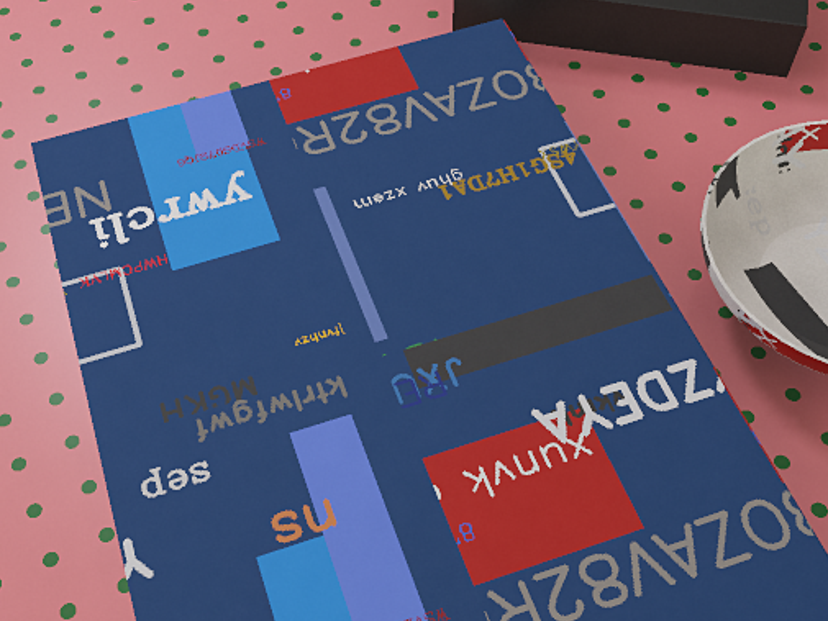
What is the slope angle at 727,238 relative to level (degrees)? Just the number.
38
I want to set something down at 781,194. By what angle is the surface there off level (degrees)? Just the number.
34
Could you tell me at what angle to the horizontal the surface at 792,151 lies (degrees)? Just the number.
58
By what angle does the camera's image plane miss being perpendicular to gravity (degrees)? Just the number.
34
